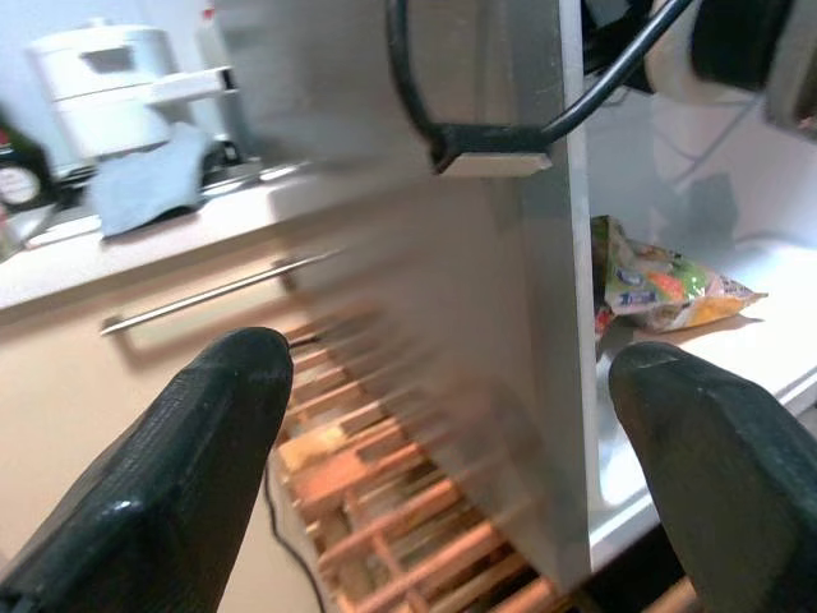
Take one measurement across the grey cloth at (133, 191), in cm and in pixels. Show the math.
Physical size: about 12.8 cm
Edge pixels: (94, 211), (206, 155)
Apparent size = sqrt((206 - 94)^2 + (211 - 155)^2) = 125 px
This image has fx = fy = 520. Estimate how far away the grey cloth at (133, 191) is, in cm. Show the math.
Distance = focal length * physical size / apparent size = 520 * 12.8 / 125 = 53.2 cm
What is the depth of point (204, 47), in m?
0.806
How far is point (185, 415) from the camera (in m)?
0.066
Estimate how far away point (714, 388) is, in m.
0.074
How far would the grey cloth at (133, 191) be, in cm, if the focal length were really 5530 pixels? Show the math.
Distance = focal length * physical size / apparent size = 5530 * 12.8 / 125 = 566.3 cm
